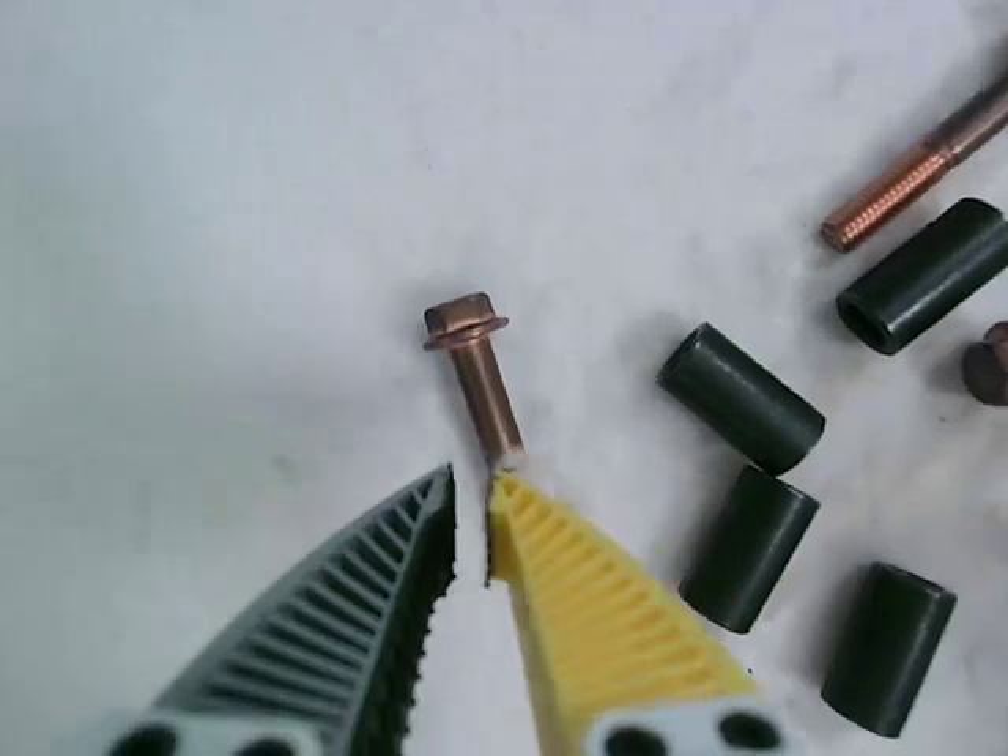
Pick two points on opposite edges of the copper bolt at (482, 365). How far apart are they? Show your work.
Real size ≈ 3.7 cm
Endpoints: (449, 301), (522, 440)
Apparent size = sqrt((522 - 449)^2 + (440 - 301)^2) = 157 px
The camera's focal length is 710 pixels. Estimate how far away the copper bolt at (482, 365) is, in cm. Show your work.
Depth = focal length * real size / apparent size = 710 * 3.7 / 157 = 16.7 cm
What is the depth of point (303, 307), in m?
0.174
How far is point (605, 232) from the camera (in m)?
0.169
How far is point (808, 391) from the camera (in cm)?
16.7
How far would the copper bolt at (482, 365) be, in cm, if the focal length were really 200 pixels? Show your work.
Depth = focal length * real size / apparent size = 200 * 3.7 / 157 = 4.7 cm
